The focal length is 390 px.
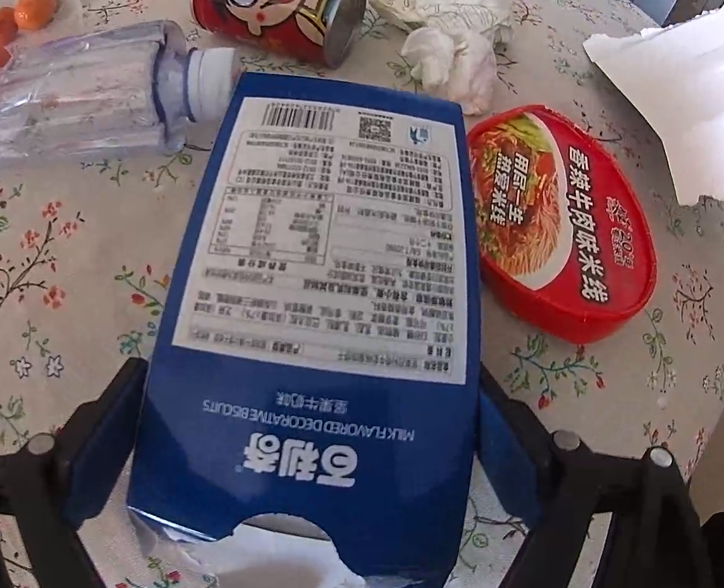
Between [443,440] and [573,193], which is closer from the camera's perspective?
[443,440]

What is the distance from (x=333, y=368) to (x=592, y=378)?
123mm

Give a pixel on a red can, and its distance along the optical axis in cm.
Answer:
(279, 9), 14.5 cm

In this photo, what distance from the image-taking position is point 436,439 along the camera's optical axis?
9.5 centimetres

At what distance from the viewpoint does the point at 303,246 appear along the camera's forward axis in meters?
0.11

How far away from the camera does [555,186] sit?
16.4cm

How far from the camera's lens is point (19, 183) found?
13.5cm

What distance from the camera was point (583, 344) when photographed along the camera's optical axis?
0.15 meters

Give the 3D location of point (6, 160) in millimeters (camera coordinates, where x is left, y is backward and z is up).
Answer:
(184, -131, 66)

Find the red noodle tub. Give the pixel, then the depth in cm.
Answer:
[558,219], 15.7 cm

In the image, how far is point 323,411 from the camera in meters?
0.09

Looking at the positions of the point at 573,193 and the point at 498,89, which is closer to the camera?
the point at 573,193

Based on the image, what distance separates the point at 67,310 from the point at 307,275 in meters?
0.10

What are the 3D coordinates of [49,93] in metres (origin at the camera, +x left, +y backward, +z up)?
(0.133, -0.110, 0.085)

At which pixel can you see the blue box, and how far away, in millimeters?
(317, 263), 106 millimeters

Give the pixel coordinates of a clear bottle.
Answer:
(52,105)

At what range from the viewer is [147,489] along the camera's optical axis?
80mm

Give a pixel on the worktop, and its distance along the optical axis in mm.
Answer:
[21, 263], 124 mm

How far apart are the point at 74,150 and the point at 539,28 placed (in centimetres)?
32.9

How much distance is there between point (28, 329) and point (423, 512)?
6.32 inches

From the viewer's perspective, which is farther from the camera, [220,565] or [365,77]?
[365,77]

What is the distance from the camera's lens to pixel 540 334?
0.495ft
